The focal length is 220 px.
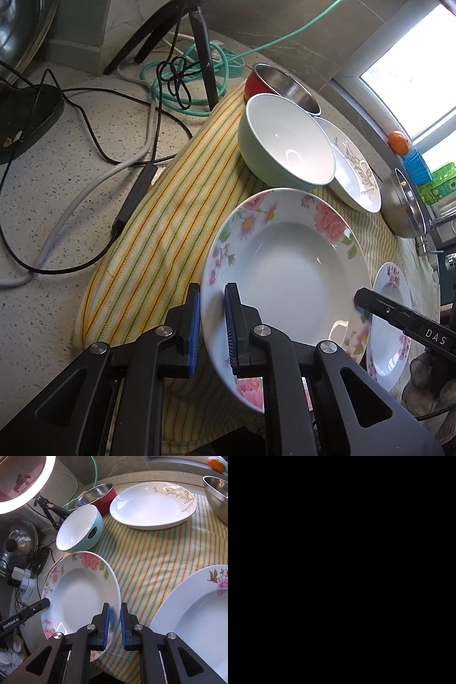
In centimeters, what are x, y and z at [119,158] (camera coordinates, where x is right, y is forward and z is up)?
(-11.2, 19.6, 7.4)

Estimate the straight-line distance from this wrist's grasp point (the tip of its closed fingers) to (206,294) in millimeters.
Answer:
18

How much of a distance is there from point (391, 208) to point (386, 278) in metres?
0.147

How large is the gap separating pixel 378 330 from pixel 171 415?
0.284 meters

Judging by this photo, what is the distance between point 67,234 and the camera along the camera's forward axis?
14.9 cm

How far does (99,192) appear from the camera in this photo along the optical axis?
175mm

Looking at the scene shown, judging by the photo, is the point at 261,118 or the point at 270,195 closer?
the point at 270,195

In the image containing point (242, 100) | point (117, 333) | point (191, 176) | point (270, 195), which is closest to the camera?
point (117, 333)

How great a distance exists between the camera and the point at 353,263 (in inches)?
7.37

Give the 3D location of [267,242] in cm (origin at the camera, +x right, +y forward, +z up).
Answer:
(3.1, 16.7, -1.1)

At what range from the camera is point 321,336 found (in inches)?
6.48

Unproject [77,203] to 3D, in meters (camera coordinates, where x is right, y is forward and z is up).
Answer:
(-0.119, 0.141, 0.020)

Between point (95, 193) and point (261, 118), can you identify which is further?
point (261, 118)

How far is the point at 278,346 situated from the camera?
2.70 inches

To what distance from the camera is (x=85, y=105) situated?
197mm

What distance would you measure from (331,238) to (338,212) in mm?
96

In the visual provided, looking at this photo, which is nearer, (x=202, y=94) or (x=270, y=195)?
(x=270, y=195)

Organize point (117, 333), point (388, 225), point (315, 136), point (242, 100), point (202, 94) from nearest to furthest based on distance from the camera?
point (117, 333), point (315, 136), point (242, 100), point (202, 94), point (388, 225)

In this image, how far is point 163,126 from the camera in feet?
0.770

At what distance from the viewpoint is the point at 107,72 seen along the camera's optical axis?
8.78 inches

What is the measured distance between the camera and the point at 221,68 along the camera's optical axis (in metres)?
0.317

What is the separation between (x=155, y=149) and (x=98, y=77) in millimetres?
184

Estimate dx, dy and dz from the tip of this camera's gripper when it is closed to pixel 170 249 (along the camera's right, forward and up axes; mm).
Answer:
(-33, 27, 22)

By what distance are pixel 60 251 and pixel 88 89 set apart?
8.93 inches

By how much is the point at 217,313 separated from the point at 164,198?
0.099m

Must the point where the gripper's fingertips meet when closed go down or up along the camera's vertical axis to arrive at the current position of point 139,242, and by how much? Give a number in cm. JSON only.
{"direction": "up", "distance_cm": 2.7}

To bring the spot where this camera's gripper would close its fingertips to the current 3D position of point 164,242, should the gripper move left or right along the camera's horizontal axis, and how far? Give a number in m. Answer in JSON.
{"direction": "left", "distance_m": 0.038}
